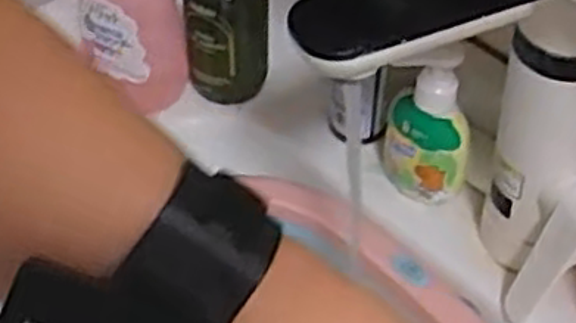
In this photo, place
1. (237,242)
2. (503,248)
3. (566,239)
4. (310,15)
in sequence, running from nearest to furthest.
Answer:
1. (237,242)
2. (310,15)
3. (566,239)
4. (503,248)

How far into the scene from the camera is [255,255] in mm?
281

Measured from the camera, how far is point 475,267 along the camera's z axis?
67.4 centimetres

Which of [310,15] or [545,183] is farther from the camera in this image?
[545,183]

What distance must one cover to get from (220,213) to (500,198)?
36.8 cm

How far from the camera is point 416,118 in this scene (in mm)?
633

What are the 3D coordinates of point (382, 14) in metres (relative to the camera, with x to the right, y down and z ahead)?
(0.045, -0.070, 0.458)

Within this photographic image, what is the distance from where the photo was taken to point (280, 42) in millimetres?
780

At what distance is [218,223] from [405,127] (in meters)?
0.381

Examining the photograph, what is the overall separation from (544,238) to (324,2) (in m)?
0.227

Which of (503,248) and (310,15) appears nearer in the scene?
(310,15)

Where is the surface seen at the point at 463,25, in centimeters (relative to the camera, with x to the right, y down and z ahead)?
(8.3, -6.5, 45.8)

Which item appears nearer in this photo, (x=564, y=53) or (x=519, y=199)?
(x=564, y=53)

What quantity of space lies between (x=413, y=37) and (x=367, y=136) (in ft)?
0.909

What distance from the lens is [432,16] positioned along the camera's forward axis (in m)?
0.453

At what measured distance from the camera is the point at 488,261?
26.37 inches

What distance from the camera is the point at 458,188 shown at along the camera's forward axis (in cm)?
68.4

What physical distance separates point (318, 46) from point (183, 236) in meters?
0.187

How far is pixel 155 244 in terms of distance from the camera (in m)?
0.269

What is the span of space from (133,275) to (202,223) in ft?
0.086

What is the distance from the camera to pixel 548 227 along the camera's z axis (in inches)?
23.03

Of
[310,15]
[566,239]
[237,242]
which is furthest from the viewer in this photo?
[566,239]

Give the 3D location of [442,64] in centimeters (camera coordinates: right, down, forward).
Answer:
(9.7, -6.1, 60.4)
